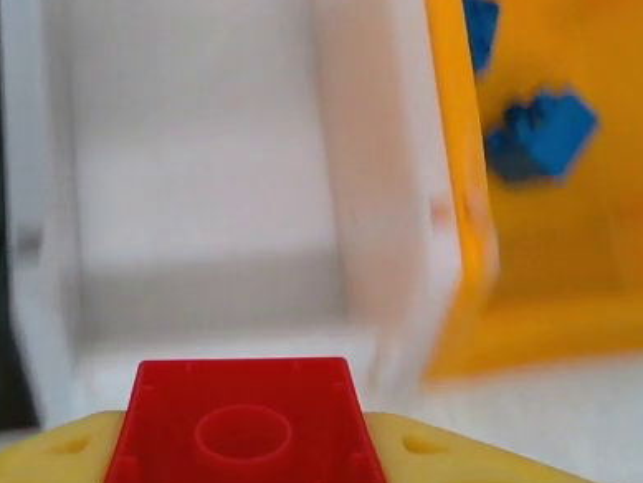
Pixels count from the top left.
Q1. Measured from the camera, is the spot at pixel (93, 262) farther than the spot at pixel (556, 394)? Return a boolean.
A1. false

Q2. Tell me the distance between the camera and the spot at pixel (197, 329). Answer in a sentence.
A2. The distance between the lens and the spot at pixel (197, 329) is 24.1 cm.

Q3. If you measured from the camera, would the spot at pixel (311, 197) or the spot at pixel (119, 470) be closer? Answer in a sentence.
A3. Between the spot at pixel (311, 197) and the spot at pixel (119, 470), the lens is nearest to the spot at pixel (119, 470).

